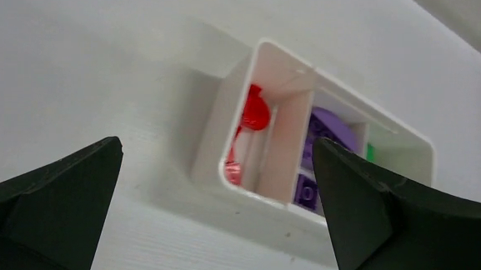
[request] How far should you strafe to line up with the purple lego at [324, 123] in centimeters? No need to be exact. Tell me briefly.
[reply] Maybe 11cm right.
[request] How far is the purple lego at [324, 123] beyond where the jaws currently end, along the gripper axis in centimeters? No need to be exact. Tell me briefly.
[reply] Looks like 13cm.
